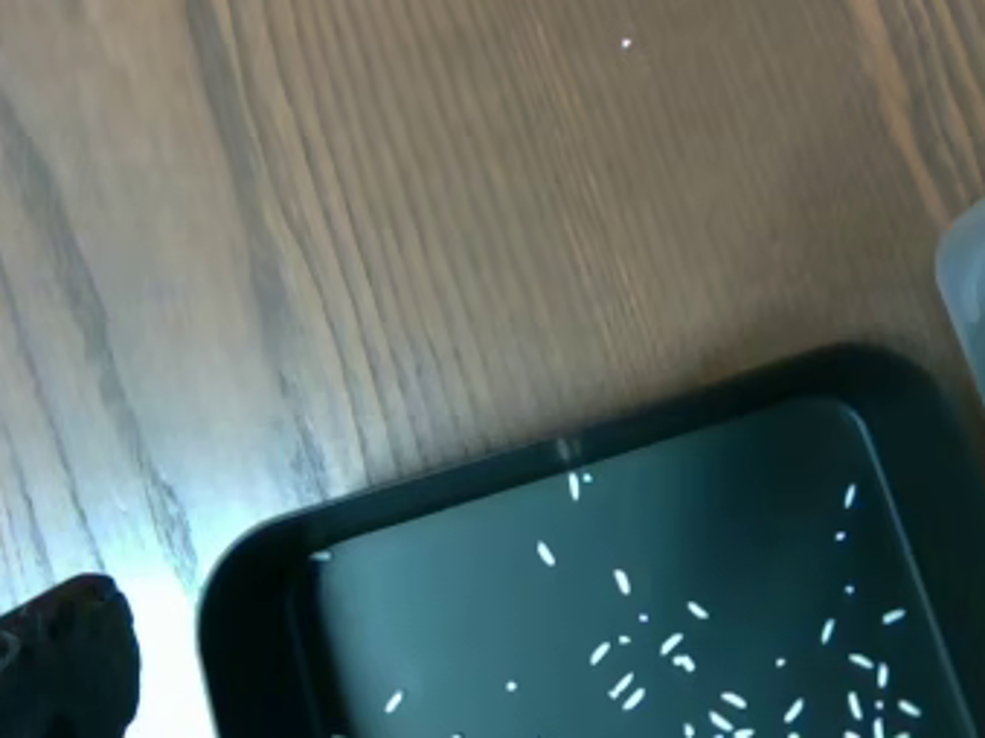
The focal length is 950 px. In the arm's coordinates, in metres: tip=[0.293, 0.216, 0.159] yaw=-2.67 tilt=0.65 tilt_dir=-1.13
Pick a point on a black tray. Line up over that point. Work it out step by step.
Black tray: at (393, 594)
Going straight down, the gripper lands at: (545, 533)
Error right in the picture ~ -0.041 m
Error up in the picture ~ -0.017 m
Picture right, in the arm's axes = (cos(yaw), sin(yaw)) = (cos(-2.67), sin(-2.67)) = (-0.891, -0.454)
Picture up, in the arm's axes = (-sin(yaw), cos(yaw)) = (0.454, -0.891)
Move = error right * picture right + error up * picture up = -0.041 * (-0.891, -0.454) + (-0.017) * (0.454, -0.891) = (0.029, 0.034) m
Target = tip + move = (0.293, 0.216) + (0.029, 0.034) = (0.322, 0.250) m
Distance to move = sqrt(0.029**2 + 0.034**2) = 0.045 m
Already lined up (within 0.02 m)? 0.045 >= 0.02, so no
